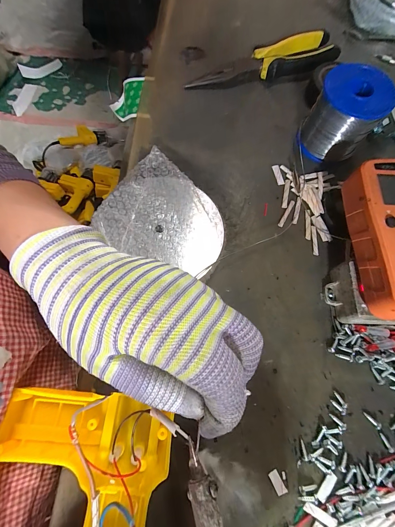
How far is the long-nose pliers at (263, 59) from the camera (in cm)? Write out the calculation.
Edge pixels: (183, 88), (329, 39)
True size across the view ≈ 19.0 cm
Size in pixels = sqrt((329 - 183)^2 + (88 - 39)^2) = 154 px
Focal length ≈ 240 px
Distance from the camera = focal length * true size / size in pixels = 240 * 19.0 / 154 = 29.6 cm
